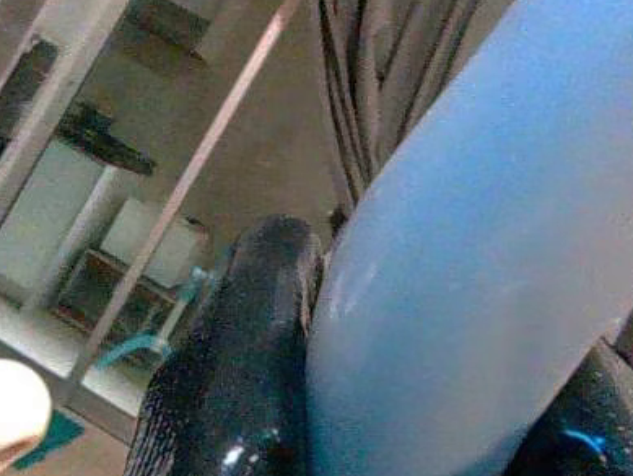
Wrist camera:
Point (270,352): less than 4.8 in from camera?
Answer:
yes
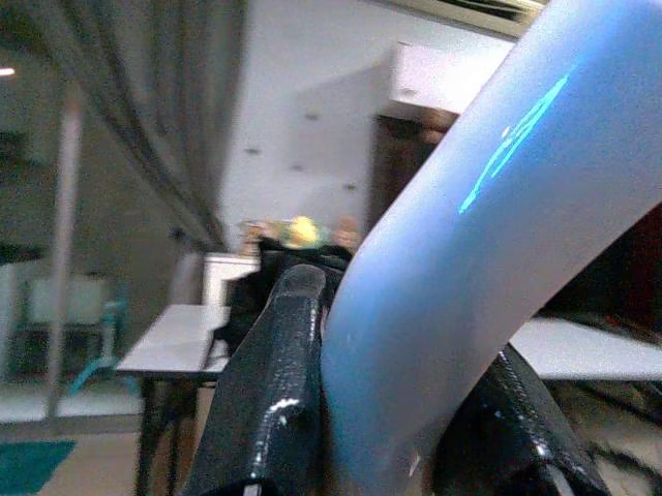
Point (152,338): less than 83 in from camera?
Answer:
yes
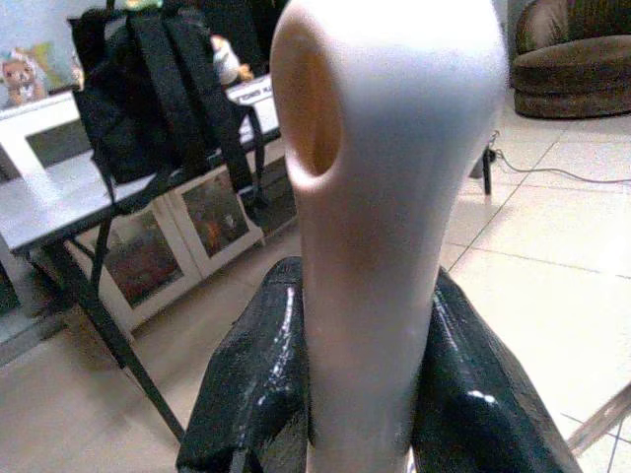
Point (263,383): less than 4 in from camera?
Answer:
yes
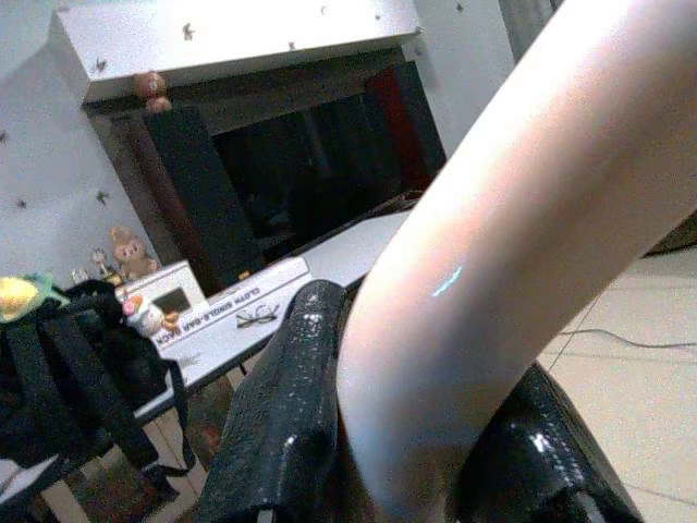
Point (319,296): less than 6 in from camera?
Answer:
yes
